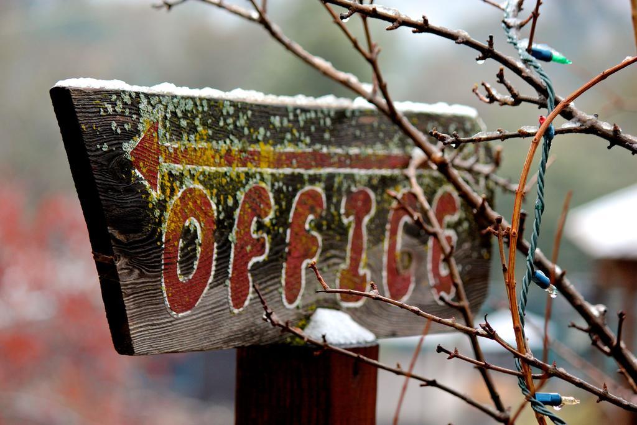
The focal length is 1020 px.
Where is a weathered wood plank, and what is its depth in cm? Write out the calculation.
Position in the image: (255, 214)
Edges: (79, 195), (487, 242)
Size in the image = √((487 - 79)² + (242 - 195)²) = 411 px
True size ≈ 34.3 cm
Distance from the camera = focal length × true size / size in the image = 1020 × 34.3 / 411 = 85.1 cm
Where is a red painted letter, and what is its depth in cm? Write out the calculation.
Position in the image: (247, 244)
Edges: (234, 312), (259, 185)
Size in the image = √((259 - 234)² + (312 - 185)²) = 129 px
True size ≈ 10.8 cm
Distance from the camera = focal length × true size / size in the image = 1020 × 10.8 / 129 = 85.4 cm
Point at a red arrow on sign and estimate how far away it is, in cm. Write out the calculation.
Position in the image: (255, 158)
Edges: (130, 155), (407, 162)
Size in the image = √((407 - 130)² + (162 - 155)²) = 277 px
True size ≈ 23.3 cm
Distance from the camera = focal length × true size / size in the image = 1020 × 23.3 / 277 = 85.8 cm
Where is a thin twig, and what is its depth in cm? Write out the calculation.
Position in the image: (453, 275)
Edges: (409, 165), (501, 409)
Size in the image = √((501 - 409)² + (409 - 165)²) = 261 px
True size ≈ 23.6 cm
Distance from the camera = focal length × true size / size in the image = 1020 × 23.6 / 261 = 92.2 cm
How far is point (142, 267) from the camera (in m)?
0.787
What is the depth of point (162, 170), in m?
0.799
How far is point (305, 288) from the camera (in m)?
0.909
